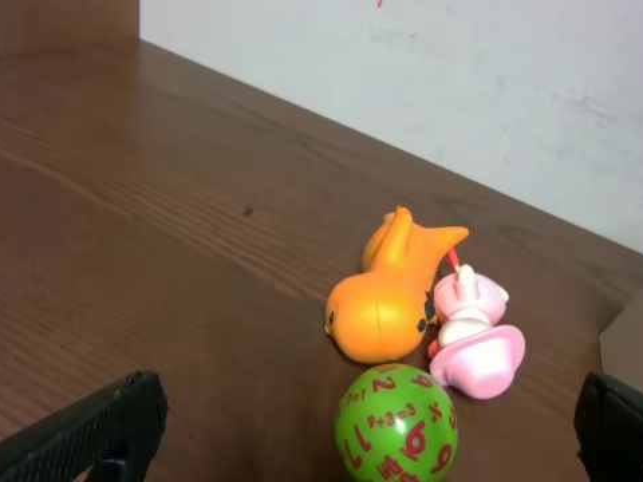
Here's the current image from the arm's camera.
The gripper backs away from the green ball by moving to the left.
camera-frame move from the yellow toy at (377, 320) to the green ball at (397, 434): 0.008 m right, 0.044 m down and 0.063 m back
